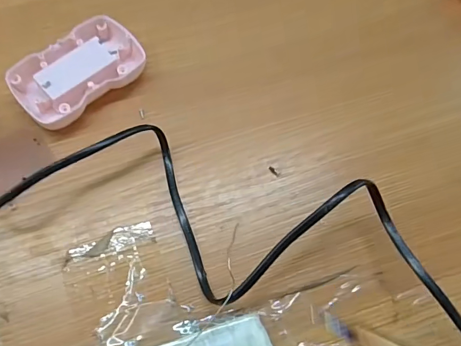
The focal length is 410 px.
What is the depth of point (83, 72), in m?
0.273
